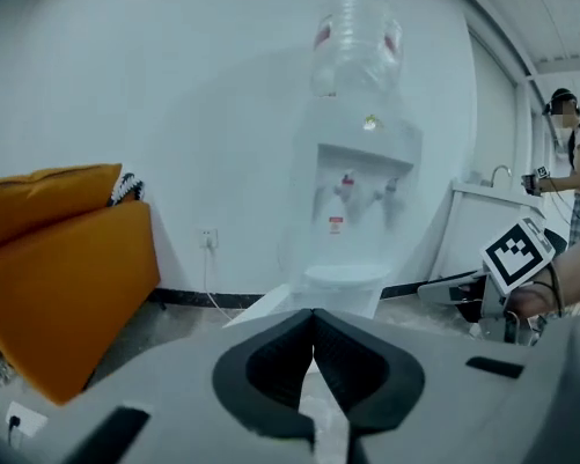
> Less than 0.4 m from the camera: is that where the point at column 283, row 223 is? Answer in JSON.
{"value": false}
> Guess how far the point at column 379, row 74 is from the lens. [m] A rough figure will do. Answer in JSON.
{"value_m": 0.32}
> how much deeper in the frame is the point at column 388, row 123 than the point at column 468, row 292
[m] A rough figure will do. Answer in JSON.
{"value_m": 0.15}
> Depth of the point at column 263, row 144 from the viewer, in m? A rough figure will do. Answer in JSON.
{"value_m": 0.64}
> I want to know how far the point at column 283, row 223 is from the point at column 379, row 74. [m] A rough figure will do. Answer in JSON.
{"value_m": 0.62}
